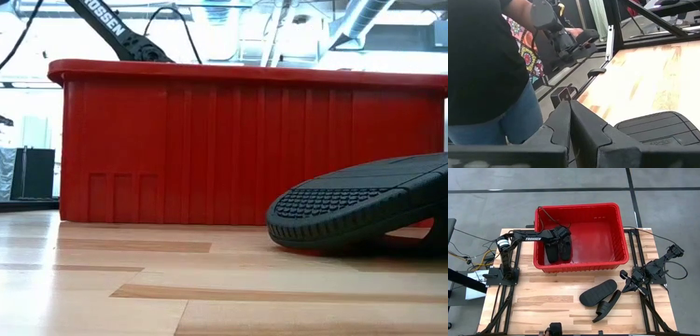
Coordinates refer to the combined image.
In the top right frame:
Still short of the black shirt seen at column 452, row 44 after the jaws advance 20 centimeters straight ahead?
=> yes
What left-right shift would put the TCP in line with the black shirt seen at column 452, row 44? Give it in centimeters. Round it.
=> left by 25
